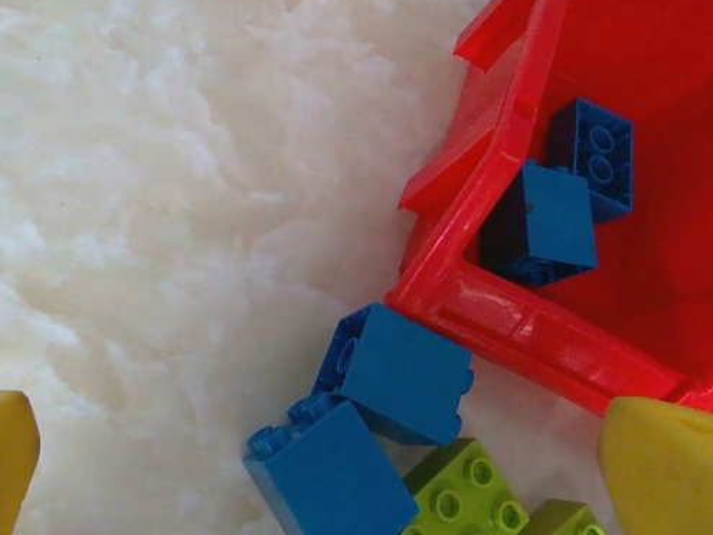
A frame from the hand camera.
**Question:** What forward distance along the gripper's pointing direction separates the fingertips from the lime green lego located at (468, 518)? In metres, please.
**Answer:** 0.050 m

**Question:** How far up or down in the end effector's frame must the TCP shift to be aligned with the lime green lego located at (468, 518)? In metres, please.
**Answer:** down 0.093 m

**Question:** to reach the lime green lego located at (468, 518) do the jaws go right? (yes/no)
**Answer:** yes

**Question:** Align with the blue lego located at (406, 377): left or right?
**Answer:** right

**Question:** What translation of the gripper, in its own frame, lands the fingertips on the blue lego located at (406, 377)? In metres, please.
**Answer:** right 0.028 m, down 0.051 m, forward 0.069 m

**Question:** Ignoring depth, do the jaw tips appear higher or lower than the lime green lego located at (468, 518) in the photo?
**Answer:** higher

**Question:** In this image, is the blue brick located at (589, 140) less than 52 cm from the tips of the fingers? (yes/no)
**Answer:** yes

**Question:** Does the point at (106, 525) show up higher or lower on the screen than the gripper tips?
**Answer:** lower

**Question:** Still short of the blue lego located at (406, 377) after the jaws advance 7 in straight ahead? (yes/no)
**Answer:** no

